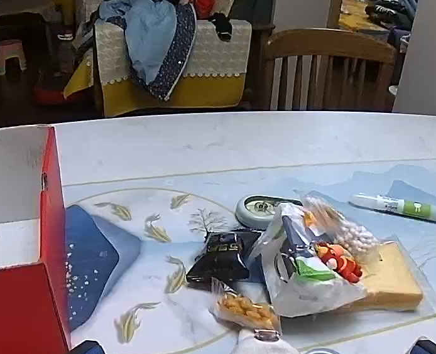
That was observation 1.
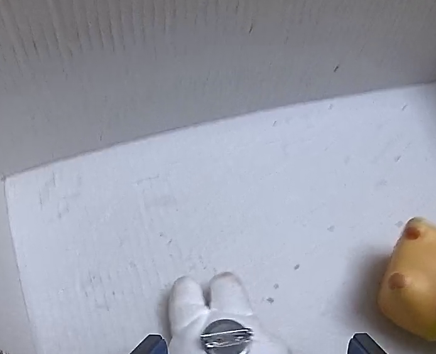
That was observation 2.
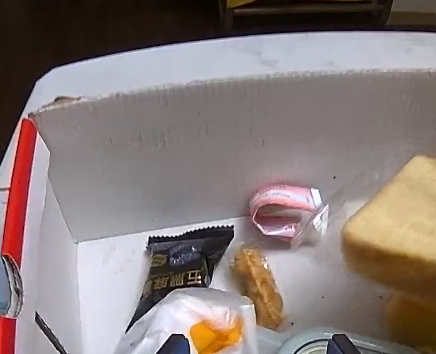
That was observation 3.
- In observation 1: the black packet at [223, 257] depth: 41.1 cm
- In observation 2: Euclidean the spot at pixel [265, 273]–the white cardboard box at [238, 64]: 9.7 cm
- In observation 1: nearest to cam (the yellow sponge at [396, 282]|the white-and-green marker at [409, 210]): the yellow sponge
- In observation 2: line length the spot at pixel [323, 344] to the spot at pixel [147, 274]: 8.4 cm
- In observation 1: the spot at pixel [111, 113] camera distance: 210.1 cm
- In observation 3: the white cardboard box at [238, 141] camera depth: 27.8 cm
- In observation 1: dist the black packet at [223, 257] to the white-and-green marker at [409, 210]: 25.6 cm
